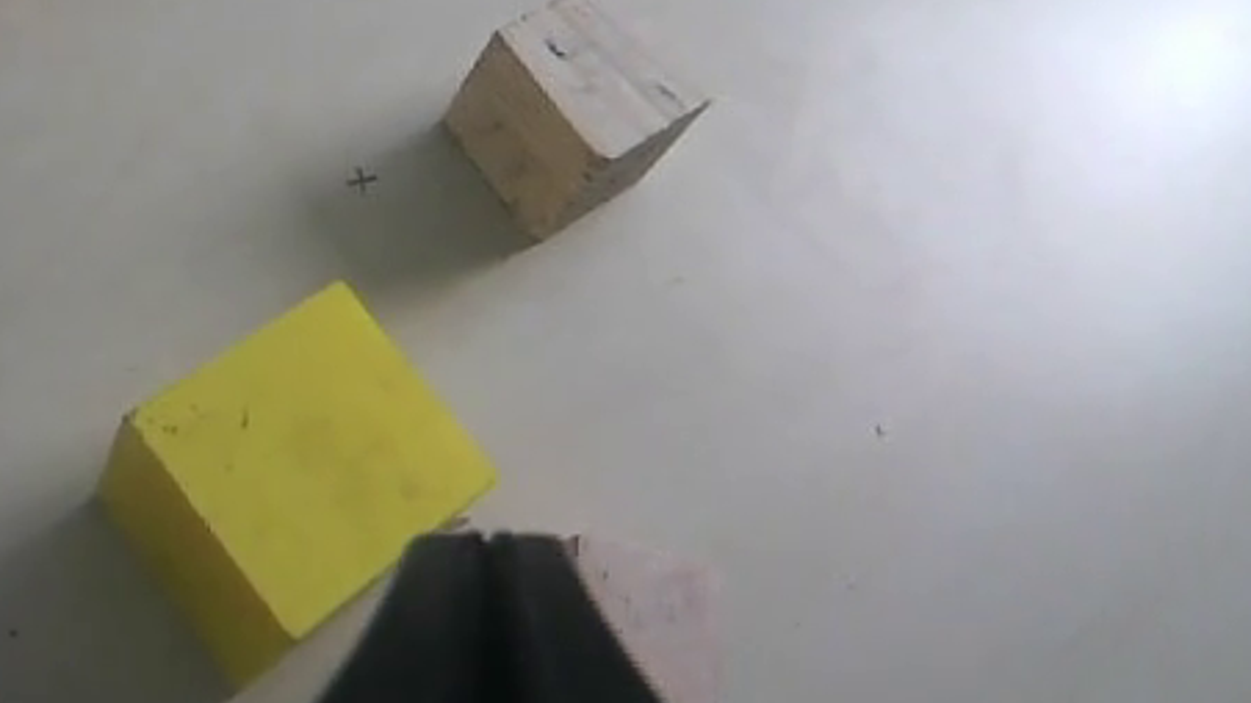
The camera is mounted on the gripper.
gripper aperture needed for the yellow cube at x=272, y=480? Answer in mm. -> 76
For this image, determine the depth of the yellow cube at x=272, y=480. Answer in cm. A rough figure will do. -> 29
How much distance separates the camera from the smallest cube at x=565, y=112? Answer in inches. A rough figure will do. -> 15
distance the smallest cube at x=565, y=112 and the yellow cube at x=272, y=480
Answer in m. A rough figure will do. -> 0.14
